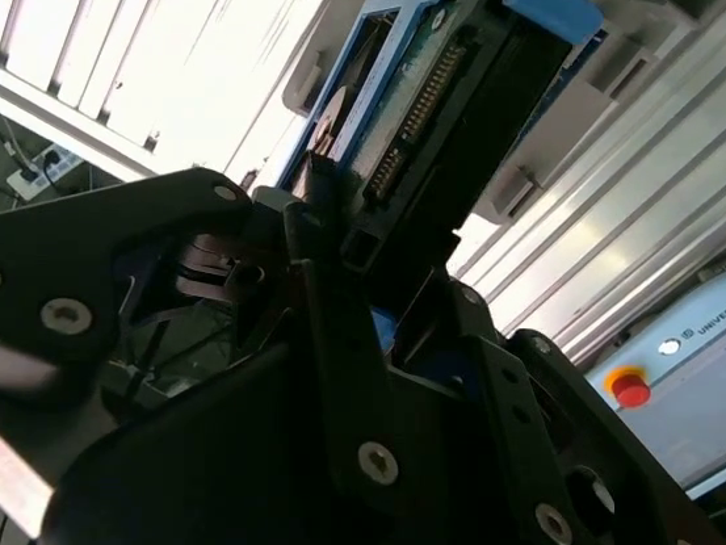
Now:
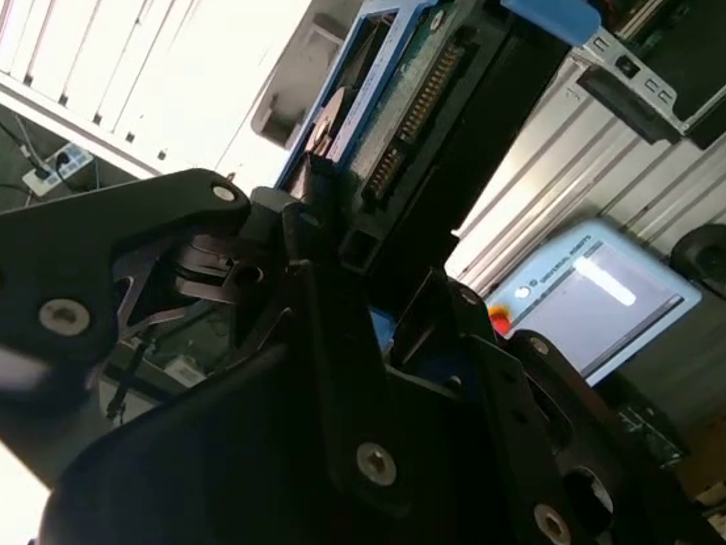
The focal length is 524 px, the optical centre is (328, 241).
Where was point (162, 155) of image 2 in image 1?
[151, 143]
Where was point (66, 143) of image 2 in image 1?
[52, 144]
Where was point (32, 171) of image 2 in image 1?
[17, 172]
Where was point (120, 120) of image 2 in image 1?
[88, 89]
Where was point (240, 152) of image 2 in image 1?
[267, 139]
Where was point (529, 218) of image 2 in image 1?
[683, 241]
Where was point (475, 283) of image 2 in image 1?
[591, 329]
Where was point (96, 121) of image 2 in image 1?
[53, 91]
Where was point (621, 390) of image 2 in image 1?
hidden
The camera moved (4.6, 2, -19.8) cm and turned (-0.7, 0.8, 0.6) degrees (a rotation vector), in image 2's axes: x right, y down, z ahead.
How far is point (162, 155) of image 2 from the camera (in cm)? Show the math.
In image 1: (151, 143)
Lens distortion: small
Corrected for the turn = (151, 143) rotated by (0.7, -0.8, -0.6) degrees = (141, 138)
Shift in x = 141 - 162 = -21 px
Pixels from centre = 141 - 328 = -187 px
Depth = (focal length * move right - pixels from centre * move ahead) / shift = (524 * 4.6 - (-187) * (-19.8)) / (-21) = (2410.4 - 3702.6) / (-21) = -1292.2 / (-21) = 61.5 cm
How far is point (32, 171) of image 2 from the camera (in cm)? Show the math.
In image 1: (17, 172)
Lens distortion: small
Corrected for the turn = (17, 172) rotated by (0.7, -0.8, -0.6) degrees = (6, 168)
Shift in x = 6 - 32 = -26 px
Pixels from centre = 6 - 328 = -322 px
Depth = (focal length * move right - pixels from centre * move ahead) / shift = (524 * 4.6 - (-322) * (-19.8)) / (-26) = (2410.4 - 6375.6) / (-26) = -3965.2 / (-26) = 152.5 cm
